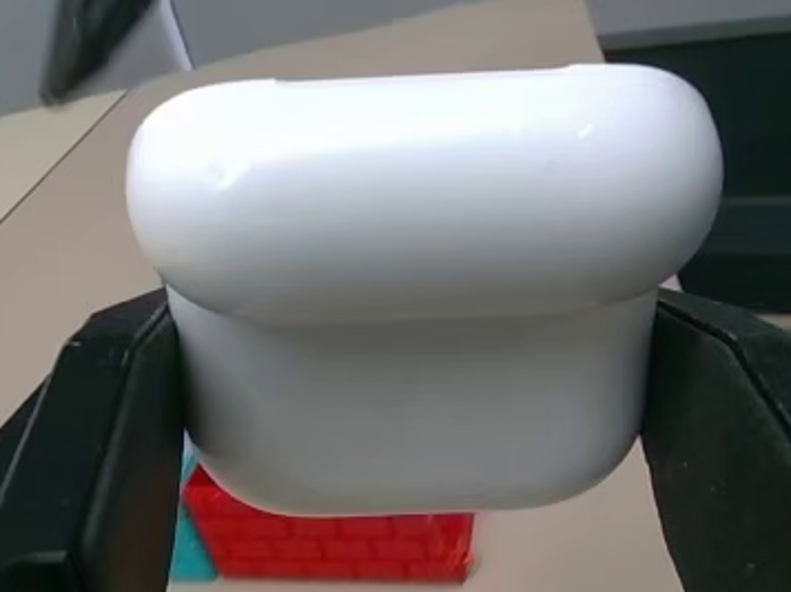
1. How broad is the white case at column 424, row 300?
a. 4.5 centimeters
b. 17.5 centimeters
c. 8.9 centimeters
a
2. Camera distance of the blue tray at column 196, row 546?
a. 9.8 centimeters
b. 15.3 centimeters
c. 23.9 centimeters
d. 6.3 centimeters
c
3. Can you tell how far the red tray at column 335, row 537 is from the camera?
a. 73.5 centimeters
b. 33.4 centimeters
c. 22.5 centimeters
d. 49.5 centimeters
c
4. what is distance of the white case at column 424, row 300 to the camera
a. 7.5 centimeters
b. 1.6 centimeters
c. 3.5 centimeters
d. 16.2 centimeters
a
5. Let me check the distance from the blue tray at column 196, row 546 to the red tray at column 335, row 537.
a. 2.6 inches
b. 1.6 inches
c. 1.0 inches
b
